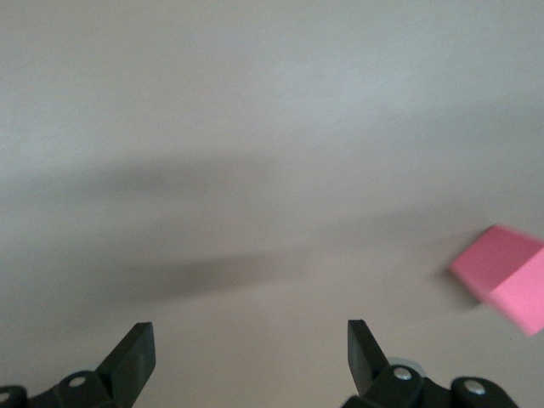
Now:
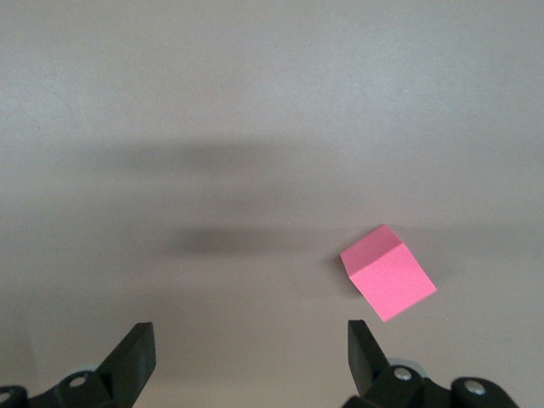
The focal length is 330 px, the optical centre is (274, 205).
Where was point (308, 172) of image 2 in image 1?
[412, 180]
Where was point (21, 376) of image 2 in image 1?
out of view
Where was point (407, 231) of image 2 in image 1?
[520, 229]
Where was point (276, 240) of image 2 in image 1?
[381, 261]
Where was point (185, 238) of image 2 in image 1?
[277, 274]
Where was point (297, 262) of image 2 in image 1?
[404, 281]
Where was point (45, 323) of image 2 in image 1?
out of view
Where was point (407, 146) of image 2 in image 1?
[517, 136]
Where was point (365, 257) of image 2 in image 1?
[497, 265]
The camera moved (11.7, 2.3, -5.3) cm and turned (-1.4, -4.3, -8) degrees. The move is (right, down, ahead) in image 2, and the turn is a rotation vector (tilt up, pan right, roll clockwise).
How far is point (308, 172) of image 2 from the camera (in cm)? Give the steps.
Match in image 1: (412, 180)
Lens distortion: small
Corrected for the turn = (412, 180) rotated by (1.4, 4.3, 8) degrees = (445, 193)
Shift in x = 445 - 308 = 137 px
Pixels from centre = 445 - 274 = 171 px
Depth = (focal length * move right - pixels from centre * move ahead) / shift = (330 * 11.7 - 171 * (-5.3)) / 137 = (3861 - (-906.3)) / 137 = 4767.3 / 137 = 34.8 cm
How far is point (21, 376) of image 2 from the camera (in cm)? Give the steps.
Match in image 1: out of view, so can't triangulate
Depth by eye ≈ 42.7 cm
